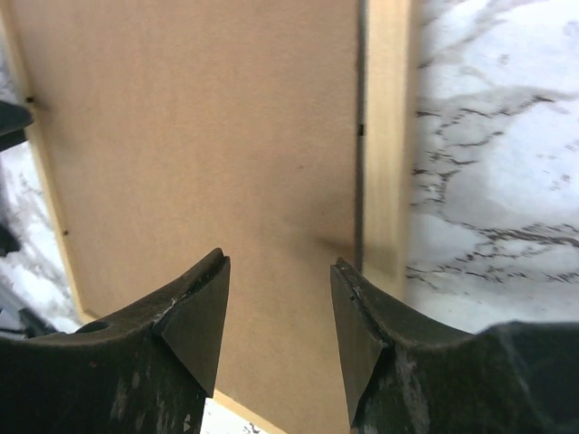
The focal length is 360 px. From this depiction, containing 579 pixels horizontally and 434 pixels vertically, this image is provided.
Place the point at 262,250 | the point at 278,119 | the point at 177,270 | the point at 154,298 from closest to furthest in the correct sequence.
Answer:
the point at 154,298 → the point at 278,119 → the point at 262,250 → the point at 177,270

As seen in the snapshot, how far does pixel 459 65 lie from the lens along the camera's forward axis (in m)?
0.128

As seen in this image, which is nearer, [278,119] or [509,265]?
[509,265]

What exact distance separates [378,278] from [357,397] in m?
0.074

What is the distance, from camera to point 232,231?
212 millimetres

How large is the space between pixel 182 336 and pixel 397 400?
0.056 metres

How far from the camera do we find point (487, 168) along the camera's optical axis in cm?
13.2

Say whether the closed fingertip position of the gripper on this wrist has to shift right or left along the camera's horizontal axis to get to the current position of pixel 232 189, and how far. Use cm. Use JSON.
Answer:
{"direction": "left", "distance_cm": 2.9}

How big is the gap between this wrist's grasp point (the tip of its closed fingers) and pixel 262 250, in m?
0.054

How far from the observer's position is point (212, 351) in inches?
4.97

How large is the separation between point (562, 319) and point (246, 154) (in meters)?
0.157

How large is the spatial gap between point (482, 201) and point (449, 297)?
0.151 feet

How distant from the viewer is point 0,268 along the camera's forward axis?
1.793ft

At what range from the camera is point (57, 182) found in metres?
0.327

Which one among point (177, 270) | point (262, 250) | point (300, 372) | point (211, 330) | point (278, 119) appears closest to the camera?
point (211, 330)

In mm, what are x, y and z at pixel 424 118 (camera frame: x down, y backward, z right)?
(-40, -140, 52)

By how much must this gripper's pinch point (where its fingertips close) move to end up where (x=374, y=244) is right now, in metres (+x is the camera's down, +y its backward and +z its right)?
(-0.009, -0.005, 0.042)

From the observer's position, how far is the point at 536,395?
1.22 inches

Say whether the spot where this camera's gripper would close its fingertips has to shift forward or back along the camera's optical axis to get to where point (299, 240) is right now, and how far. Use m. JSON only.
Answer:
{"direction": "forward", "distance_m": 0.036}

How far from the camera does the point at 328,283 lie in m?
0.184

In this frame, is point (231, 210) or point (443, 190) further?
point (231, 210)

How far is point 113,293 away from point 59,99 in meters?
0.174

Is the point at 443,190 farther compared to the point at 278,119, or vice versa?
the point at 278,119

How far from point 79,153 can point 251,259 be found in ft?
0.613

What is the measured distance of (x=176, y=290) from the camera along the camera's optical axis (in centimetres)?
10.3

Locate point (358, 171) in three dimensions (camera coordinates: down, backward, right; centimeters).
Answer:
(-2.1, -15.4, 2.9)

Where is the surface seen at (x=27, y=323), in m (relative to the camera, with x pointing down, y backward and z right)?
(0.154, -0.520, -0.394)
